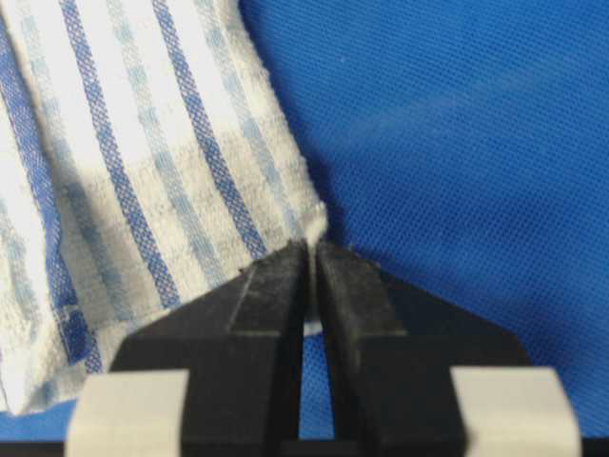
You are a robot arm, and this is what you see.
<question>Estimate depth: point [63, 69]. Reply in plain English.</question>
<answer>Estimated at 0.178 m.</answer>
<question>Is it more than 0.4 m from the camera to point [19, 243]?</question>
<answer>No.</answer>
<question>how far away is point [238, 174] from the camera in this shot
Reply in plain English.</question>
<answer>Roughly 0.170 m from the viewpoint.</answer>
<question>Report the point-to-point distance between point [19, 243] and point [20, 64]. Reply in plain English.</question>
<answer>Close to 0.052 m.</answer>
